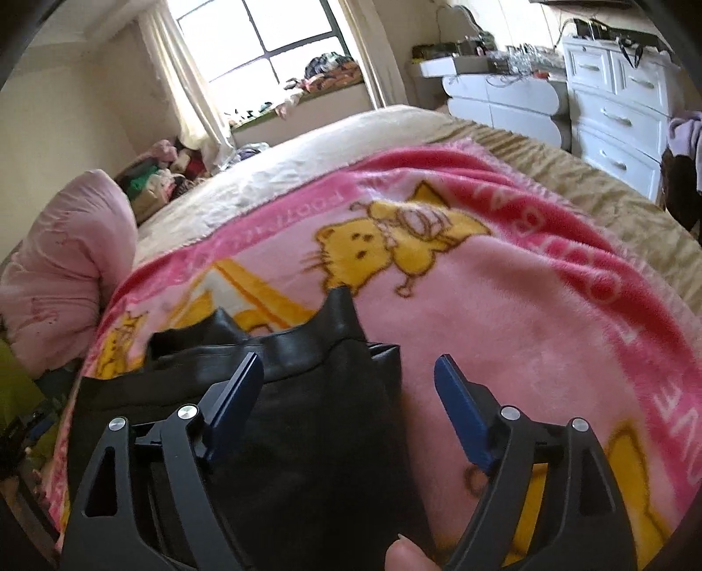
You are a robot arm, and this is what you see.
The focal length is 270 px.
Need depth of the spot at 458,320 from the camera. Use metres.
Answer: about 0.207 metres
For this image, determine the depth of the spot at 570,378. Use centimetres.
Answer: about 13.5 centimetres
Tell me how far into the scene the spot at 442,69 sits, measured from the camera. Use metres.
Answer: about 1.420 metres
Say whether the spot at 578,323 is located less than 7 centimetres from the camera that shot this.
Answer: no
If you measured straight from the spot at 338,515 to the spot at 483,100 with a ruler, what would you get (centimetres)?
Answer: about 186.6 centimetres
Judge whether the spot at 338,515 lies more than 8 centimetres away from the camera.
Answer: yes
